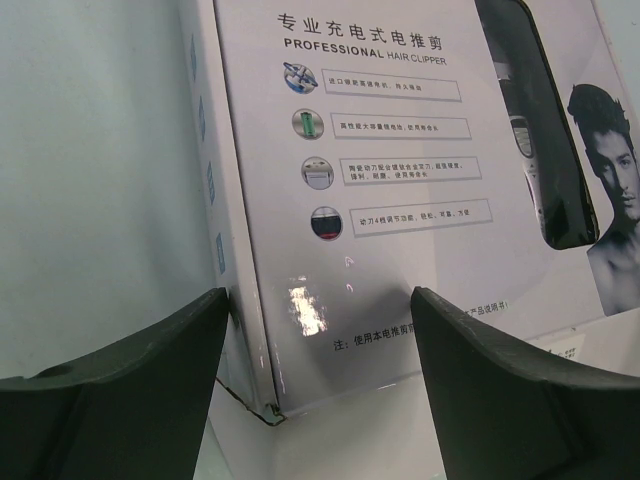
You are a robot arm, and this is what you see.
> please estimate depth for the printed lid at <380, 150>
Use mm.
It's about 158 mm away.
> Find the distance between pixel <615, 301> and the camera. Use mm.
Pixel <615, 301> sits about 194 mm away.
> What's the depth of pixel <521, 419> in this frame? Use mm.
Depth: 67 mm.
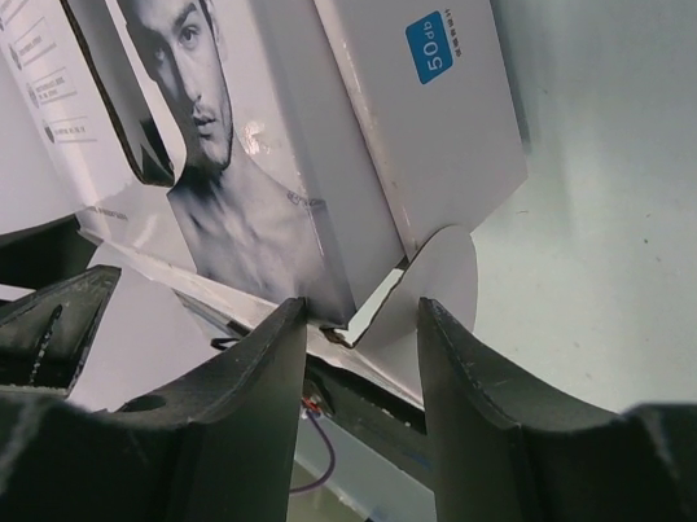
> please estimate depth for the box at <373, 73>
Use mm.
It's about 118 mm away.
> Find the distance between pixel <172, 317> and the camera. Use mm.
Pixel <172, 317> sits about 868 mm away.
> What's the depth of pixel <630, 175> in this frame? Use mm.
Depth: 170 mm.
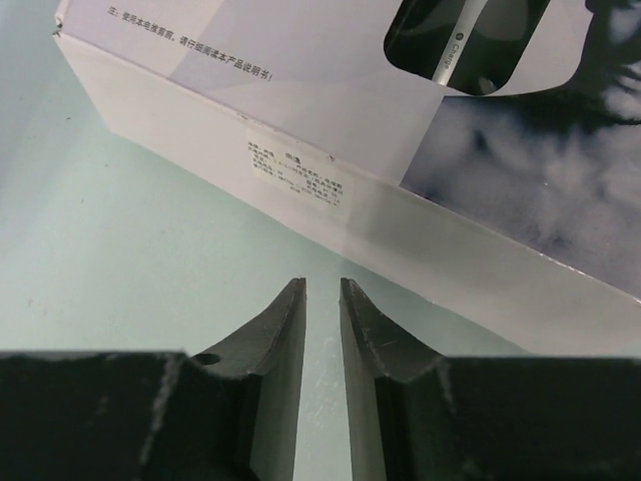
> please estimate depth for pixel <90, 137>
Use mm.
It's about 242 mm away.
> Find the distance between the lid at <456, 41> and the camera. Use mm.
The lid at <456, 41> sits about 105 mm away.
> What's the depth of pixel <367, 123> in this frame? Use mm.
Depth: 102 mm.
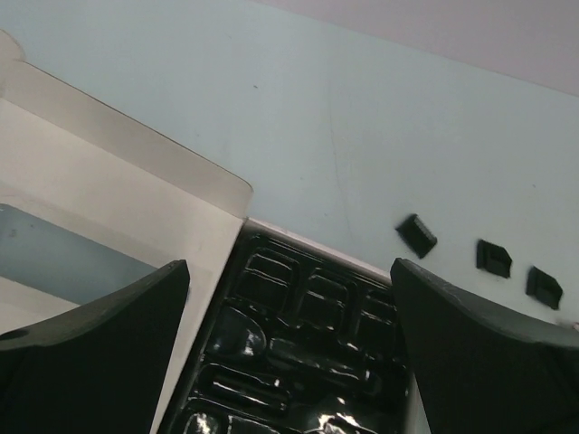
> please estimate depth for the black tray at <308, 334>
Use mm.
It's about 326 mm away.
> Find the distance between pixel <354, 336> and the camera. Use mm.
Pixel <354, 336> sits about 335 mm away.
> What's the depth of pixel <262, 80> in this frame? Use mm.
Depth: 463 mm.
